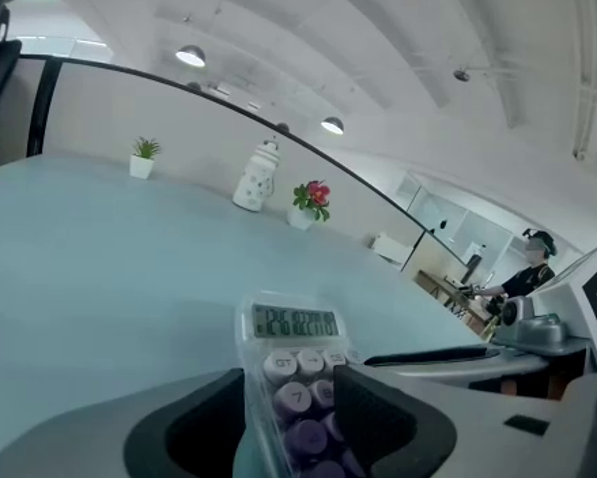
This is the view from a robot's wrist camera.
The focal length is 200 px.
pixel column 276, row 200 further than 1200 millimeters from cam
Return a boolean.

False

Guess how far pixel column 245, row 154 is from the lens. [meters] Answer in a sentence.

The distance from the camera to pixel column 245, row 154 is 0.582 meters.

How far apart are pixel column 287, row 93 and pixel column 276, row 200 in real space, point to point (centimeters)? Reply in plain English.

Straight-line distance, pixel column 287, row 93 to pixel column 276, row 200: 563.1 centimeters.

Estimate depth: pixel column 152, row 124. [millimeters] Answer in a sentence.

Pixel column 152, row 124 lies at roughly 435 millimeters from the camera.

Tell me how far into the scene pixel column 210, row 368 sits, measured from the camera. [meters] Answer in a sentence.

From where the picture was taken, pixel column 210, row 368 is about 0.116 meters away.

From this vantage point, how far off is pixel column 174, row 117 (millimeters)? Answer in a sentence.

Along the camera's viewing axis, pixel column 174, row 117 is 455 millimeters out.

